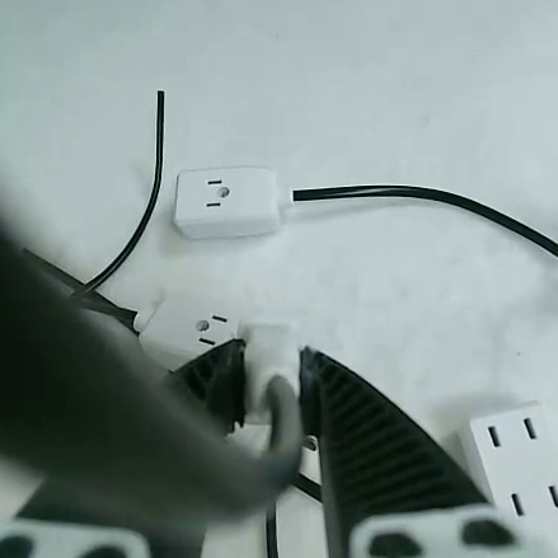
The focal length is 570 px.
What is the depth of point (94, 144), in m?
0.334
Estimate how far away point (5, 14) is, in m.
0.415
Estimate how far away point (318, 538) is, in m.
0.212
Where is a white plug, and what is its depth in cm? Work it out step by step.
Location: (221, 202)
Endpoints: (176, 205), (290, 198)
Apparent size = √((290 − 176)² + (205 − 198)²) = 114 px
Real size ≈ 5.5 cm
Distance from the camera = focal length × real size ÷ apparent size = 570 × 5.5 ÷ 114 = 27.5 cm
